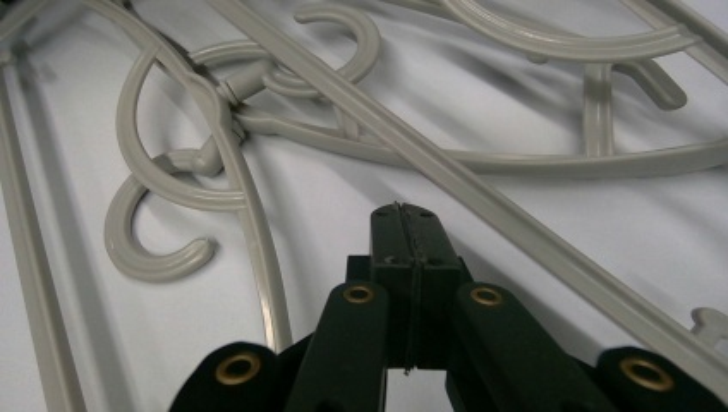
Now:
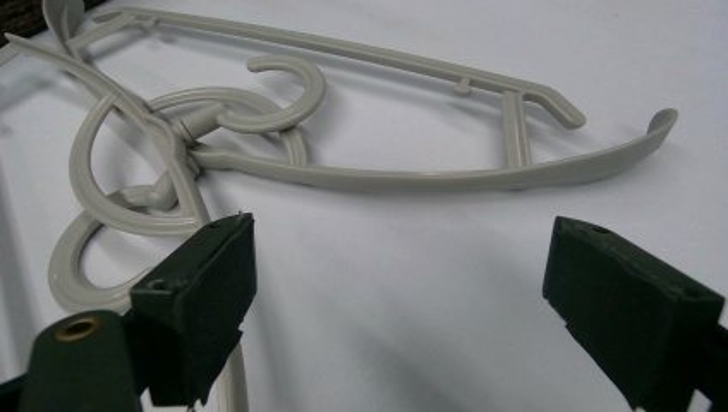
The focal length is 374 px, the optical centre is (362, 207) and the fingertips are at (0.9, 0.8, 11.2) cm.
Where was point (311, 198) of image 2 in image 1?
[360, 171]
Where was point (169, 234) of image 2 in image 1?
[217, 210]
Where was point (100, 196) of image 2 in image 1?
[148, 161]
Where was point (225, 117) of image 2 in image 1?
[272, 79]
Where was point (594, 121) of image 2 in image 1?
[696, 97]
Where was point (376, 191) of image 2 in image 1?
[433, 170]
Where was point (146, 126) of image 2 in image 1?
[190, 84]
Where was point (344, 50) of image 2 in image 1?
[401, 1]
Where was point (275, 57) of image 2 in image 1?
[324, 6]
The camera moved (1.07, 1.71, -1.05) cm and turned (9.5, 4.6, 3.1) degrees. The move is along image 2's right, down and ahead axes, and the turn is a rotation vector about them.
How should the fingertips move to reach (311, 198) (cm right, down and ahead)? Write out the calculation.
Match in image 1: (360, 171)
Lens distortion: small
Without the rotation = (360, 171) rotated by (-9.5, -4.6, -3.1) degrees = (330, 234)
Shift in y = 234 - 198 = 36 px
Pixels from centre = 234 - 207 = 27 px
Depth = (focal length × move down - pixels from centre × move ahead) / shift = (374 × 1.71 - 27 × (-1.05)) / 36 = (639.54 - (-28.35)) / 36 = 667.89 / 36 = 18.6 cm
Right of the camera = (x - centre x) × depth / focal length = (311 - 362) × 18.6 / 374 = -2.5 cm
Down from the camera = (y - centre y) × depth / focal length = (198 - 207) × 18.6 / 374 = -0.4 cm
From the fingertips = (right, down, depth) - fingertips = (-2.5, -0.4, 18.6) - (0.9, 0.8, 11.2) = (-3.4, -1.2, 7.4) cm
If I closed now, would that point be between the fingertips? no
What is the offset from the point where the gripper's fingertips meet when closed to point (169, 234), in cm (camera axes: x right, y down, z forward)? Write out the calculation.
Match in image 1: (217, 210)
Lens distortion: small
Without the rotation = (217, 210) rotated by (-9.5, -4.6, -3.1) degrees = (180, 283)
Shift in y = 283 - 234 = 49 px
Pixels from centre = 283 - 207 = 76 px
Depth = (focal length × move down - pixels from centre × move ahead) / shift = (374 × 1.71 - 76 × (-1.05)) / 49 = (639.54 - (-79.8)) / 49 = 719.34 / 49 = 14.7 cm
Right of the camera = (x - centre x) × depth / focal length = (169 - 362) × 14.7 / 374 = -7.6 cm
Down from the camera = (y - centre y) × depth / focal length = (234 - 207) × 14.7 / 374 = 1.1 cm
From the fingertips = (right, down, depth) - fingertips = (-7.6, 1.1, 14.7) - (0.9, 0.8, 11.2) = (-8.5, 0.3, 3.5) cm
If I closed now, would that point be between the fingertips? no
